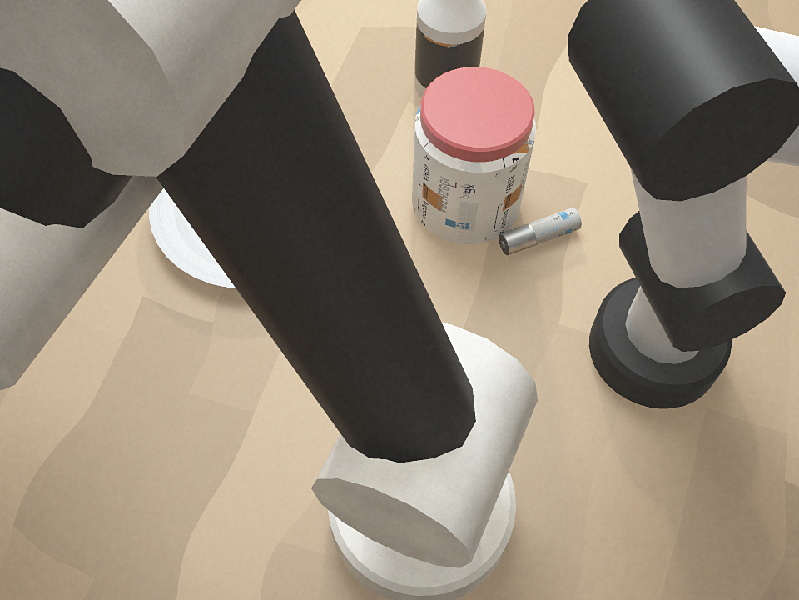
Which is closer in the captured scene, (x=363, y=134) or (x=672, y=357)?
(x=672, y=357)

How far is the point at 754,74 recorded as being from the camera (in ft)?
1.122

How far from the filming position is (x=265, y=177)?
0.958 feet

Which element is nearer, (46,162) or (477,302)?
(46,162)

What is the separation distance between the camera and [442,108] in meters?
0.625

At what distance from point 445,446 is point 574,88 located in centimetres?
46.5

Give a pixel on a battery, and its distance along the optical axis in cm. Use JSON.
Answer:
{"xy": [539, 231], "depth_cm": 69.0}

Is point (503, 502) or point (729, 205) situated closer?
point (729, 205)

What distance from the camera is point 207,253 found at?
68.4 centimetres

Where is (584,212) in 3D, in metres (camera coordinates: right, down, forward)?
(0.151, -0.072, 0.721)

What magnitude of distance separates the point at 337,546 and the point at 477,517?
14.6 centimetres

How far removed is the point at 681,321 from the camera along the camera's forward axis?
52.6 centimetres

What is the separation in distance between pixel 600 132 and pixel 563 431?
285mm

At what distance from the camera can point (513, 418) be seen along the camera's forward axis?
465 millimetres

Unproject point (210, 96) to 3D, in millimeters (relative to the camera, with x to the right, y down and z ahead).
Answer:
(-53, -57, 249)

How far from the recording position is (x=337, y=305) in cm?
34.2

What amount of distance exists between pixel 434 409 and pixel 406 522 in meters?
0.071

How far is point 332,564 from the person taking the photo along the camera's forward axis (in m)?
0.571
